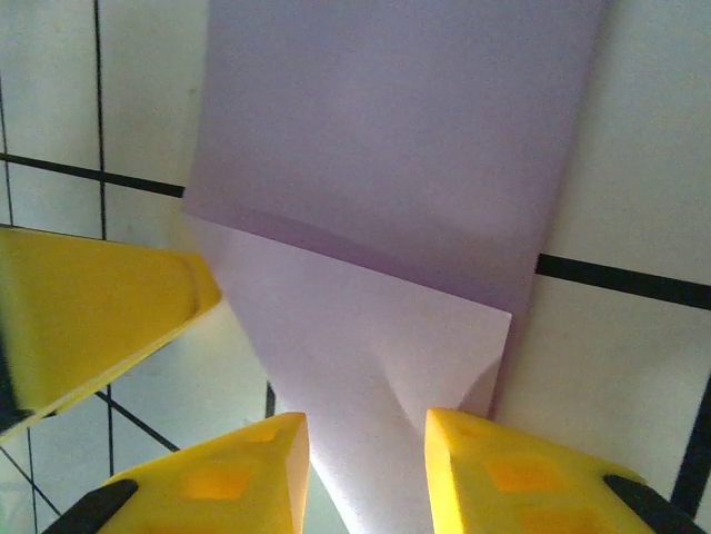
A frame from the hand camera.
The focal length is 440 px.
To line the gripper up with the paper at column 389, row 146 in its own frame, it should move 6 millimetres right and 53 millimetres up.
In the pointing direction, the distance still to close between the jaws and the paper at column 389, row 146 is 34 millimetres.
